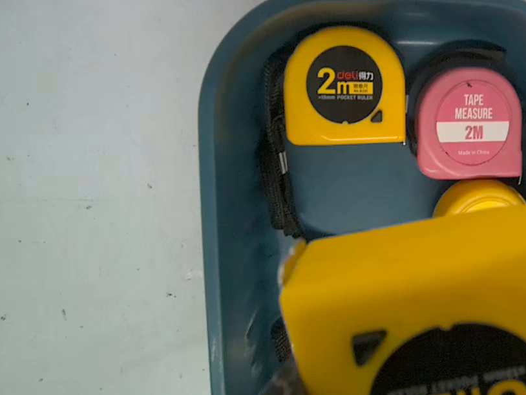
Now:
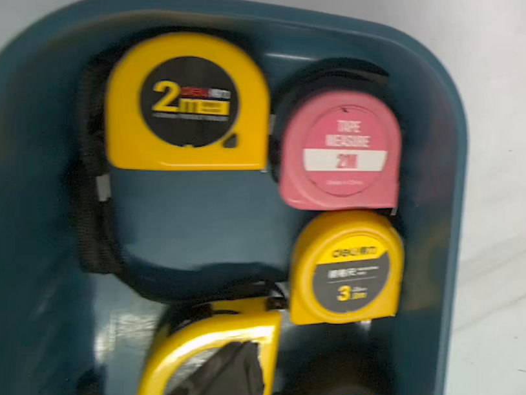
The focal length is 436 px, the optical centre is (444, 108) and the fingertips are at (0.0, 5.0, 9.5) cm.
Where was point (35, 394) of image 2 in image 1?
[248, 329]
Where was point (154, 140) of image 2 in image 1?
[319, 119]
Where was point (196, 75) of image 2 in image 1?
[347, 61]
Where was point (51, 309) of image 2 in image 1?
[252, 263]
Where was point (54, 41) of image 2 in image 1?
[248, 40]
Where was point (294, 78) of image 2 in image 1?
[424, 62]
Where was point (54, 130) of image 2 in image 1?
[249, 116]
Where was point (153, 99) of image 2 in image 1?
[317, 84]
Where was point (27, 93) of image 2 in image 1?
[235, 80]
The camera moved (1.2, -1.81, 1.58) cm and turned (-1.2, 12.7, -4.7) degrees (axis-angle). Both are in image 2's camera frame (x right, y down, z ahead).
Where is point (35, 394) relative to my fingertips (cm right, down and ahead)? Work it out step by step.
Match in image 1: (248, 329)
Lens distortion: small
Corrected for the turn = (248, 329) rotated by (1.2, -12.7, 4.7) degrees = (99, 325)
Shift in y = 325 − 394 = -69 px
Pixels from centre = 325 − 108 = 217 px
Depth = (focal length × move down − pixels from centre × move ahead) ÷ shift = (436 × (-1.81) − 217 × 1.58) ÷ (-69) = (-789.16 − 342.86) ÷ (-69) = -1132.02 ÷ (-69) = 16.4 cm
Right of the camera ≈ -15.5 cm
Down from the camera ≈ 10.1 cm
From the fingertips = (right, down, depth) − fingertips = (-15.5, 10.1, 16.4) − (0.0, 5.0, 9.5) = (-15.5, 5.1, 6.9) cm
Would the fingertips close on that exact spot? no
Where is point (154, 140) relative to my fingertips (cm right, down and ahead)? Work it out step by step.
Match in image 1: (319, 119)
Lens distortion: small
Corrected for the turn = (319, 119) rotated by (1.2, -12.7, 4.7) degrees = (205, 95)
Shift in x = 205 − 154 = 51 px
Pixels from centre = 205 − 444 = -239 px
Depth = (focal length × move right − pixels from centre × move ahead) ÷ shift = (436 × 1.2 − (-239) × 1.58) ÷ 51 = (523.2 − (-377.62)) ÷ 51 = 900.82 ÷ 51 = 17.7 cm
Right of the camera = (x − centre x) × depth ÷ focal length = (154 − 444) × 17.7 ÷ 436 = -11.8 cm
Down from the camera = (y − centre y) × depth ÷ focal length = (140 − 108) × 17.7 ÷ 436 = 1.3 cm
From the fingertips = (right, down, depth) − fingertips = (-11.8, 1.3, 17.7) − (0.0, 5.0, 9.5) = (-11.8, -3.7, 8.2) cm
Would the fingertips close on that exact spot? no
